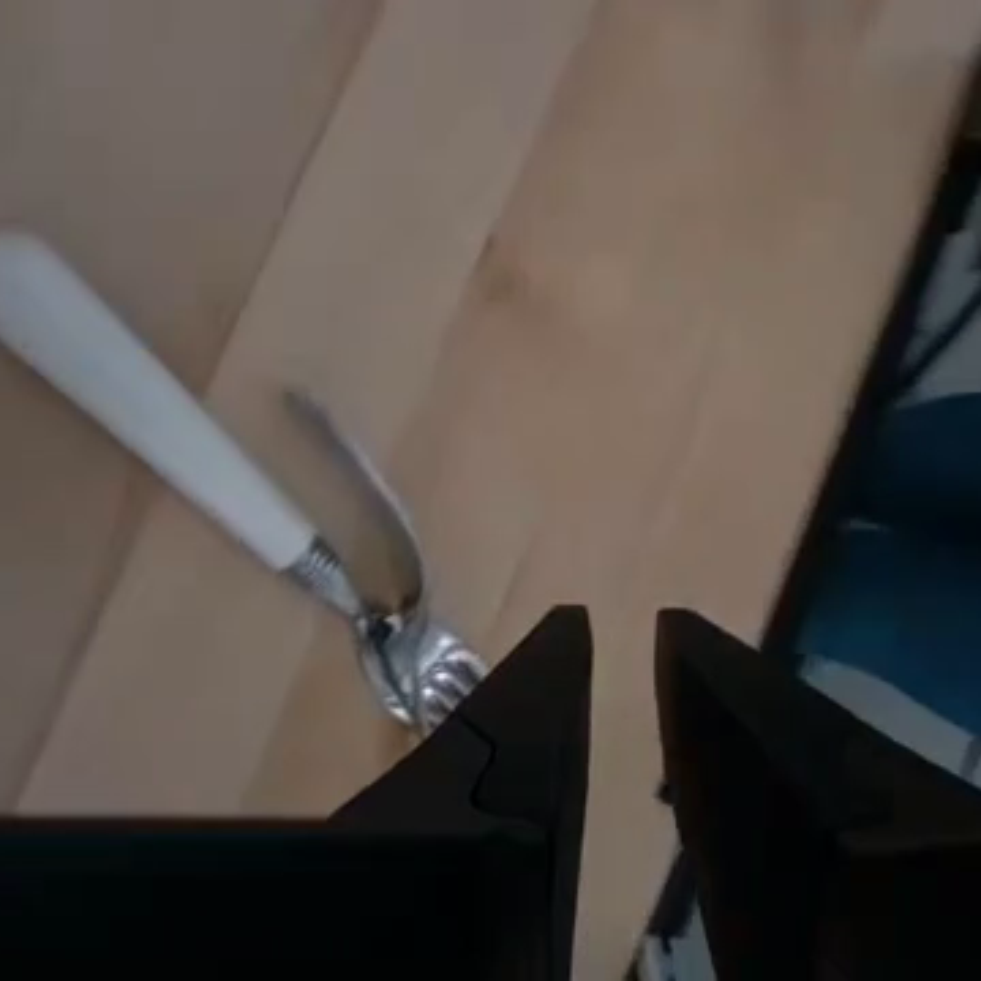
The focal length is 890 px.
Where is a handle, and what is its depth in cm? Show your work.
Location: (34, 301)
Edges: (108, 429), (166, 371)
Size in the image = sqrt((166 - 108)**2 + (429 - 371)**2) = 82 px
Physical size ~ 1.6 cm
Distance = focal length * physical size / size in the image = 890 * 1.6 / 82 = 17.4 cm
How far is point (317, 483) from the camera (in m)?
0.20
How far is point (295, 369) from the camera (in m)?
0.20
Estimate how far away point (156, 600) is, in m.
0.19
